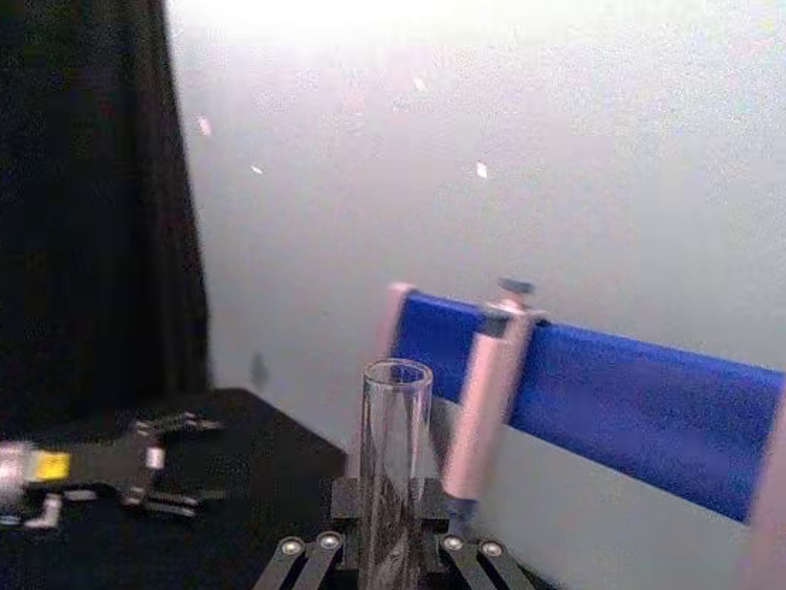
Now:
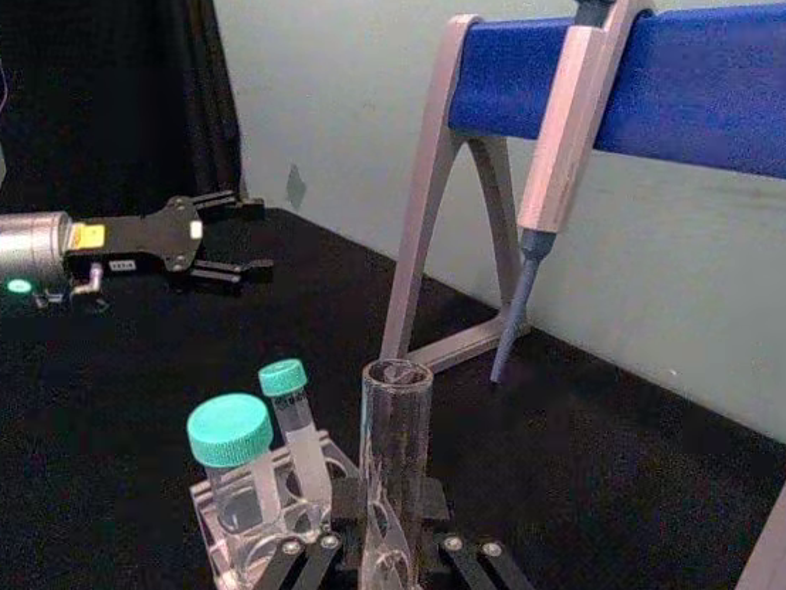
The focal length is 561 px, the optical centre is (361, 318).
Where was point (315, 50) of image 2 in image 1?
[282, 259]
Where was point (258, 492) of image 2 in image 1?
out of view
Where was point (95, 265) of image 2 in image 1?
[53, 497]
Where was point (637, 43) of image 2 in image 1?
[538, 344]
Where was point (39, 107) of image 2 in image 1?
[20, 291]
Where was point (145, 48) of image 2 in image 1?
[128, 240]
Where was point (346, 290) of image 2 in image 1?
[301, 490]
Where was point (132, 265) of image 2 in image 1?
[89, 495]
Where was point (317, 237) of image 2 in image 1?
[277, 425]
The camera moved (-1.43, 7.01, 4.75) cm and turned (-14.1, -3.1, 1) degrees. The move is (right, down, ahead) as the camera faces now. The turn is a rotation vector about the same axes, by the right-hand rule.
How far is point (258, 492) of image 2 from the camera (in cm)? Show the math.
In image 1: out of view, so can't triangulate
Estimated depth ~ 24.4 cm
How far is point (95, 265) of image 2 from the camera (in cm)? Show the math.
In image 1: (53, 497)
Lens distortion: small
Without the rotation = (53, 497) rotated by (14.1, 3.1, -1) degrees = (106, 355)
Parallax in y = 355 - 265 = 90 px
Pixels from centre = 355 - 318 = 37 px
Depth = (focal length * move down - pixels from centre * move ahead) / parallax = (561 * 7.01 - 37 * 4.75) / 90 = (3932.61 - 175.75) / 90 = 3756.86 / 90 = 41.7 cm
